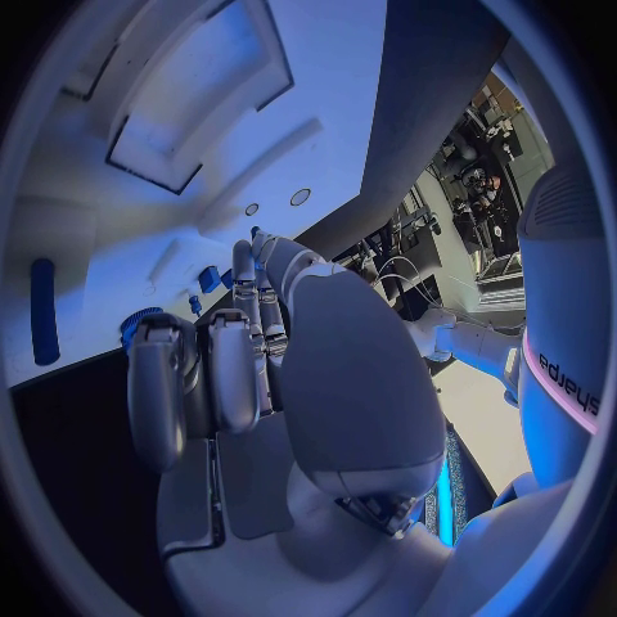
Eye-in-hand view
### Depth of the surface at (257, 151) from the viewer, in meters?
roughly 0.091 m

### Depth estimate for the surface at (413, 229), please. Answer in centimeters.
roughly 133.8 cm

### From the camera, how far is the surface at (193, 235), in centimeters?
roughly 12.1 cm

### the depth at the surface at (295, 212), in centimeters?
roughly 18.3 cm

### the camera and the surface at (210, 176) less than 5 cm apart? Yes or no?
no

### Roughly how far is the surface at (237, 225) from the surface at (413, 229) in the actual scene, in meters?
roughly 1.677 m

